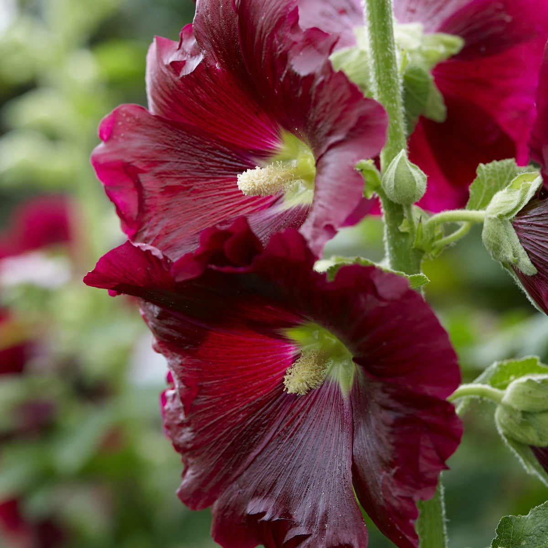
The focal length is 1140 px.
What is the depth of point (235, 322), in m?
0.325
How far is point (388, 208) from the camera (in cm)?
33.3
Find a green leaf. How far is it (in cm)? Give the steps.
Pixel: (491, 181)
Opposite edges: (466, 205), (514, 160)
Apparent size = √((514 − 466)² + (205 − 160)²) = 66 px
Physical size ≈ 2.0 cm
Distance from the camera = focal length × physical size / apparent size = 1140 × 2.0 / 66 = 34.5 cm
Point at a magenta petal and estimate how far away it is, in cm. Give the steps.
Pixel: (175, 180)
Opposite edges: (96, 147), (297, 226)
Apparent size = √((297 − 96)² + (226 − 147)²) = 216 px
Physical size ≈ 6.6 cm
Distance from the camera = focal length × physical size / apparent size = 1140 × 6.6 / 216 = 34.8 cm
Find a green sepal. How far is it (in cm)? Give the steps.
Pixel: (502, 223)
Opposite edges: (503, 263), (518, 175)
Apparent size = √((518 − 503)² + (263 − 175)²) = 89 px
Physical size ≈ 2.5 cm
Distance from the camera = focal length × physical size / apparent size = 1140 × 2.5 / 89 = 32.0 cm
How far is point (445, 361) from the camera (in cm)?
28.6
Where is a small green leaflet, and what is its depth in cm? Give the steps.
Pixel: (367, 262)
Opposite edges: (331, 261), (428, 280)
Apparent size = √((428 − 331)² + (280 − 261)²) = 99 px
Physical size ≈ 2.7 cm
Distance from the camera = focal length × physical size / apparent size = 1140 × 2.7 / 99 = 31.1 cm
